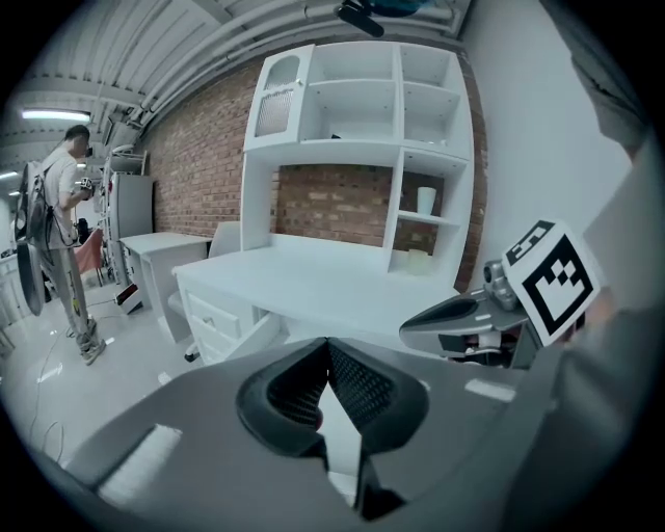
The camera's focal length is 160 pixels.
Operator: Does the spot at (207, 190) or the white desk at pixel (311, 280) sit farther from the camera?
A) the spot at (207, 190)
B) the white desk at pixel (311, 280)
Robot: A
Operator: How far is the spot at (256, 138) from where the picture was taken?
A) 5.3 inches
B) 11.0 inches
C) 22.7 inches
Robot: C
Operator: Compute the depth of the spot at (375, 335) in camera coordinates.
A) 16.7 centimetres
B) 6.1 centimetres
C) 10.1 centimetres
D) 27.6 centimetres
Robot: D
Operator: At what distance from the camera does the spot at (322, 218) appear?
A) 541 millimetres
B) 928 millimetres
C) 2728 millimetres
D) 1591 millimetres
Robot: B
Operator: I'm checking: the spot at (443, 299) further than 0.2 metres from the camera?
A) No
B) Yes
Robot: B
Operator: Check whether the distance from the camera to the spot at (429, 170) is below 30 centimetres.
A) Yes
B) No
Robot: B
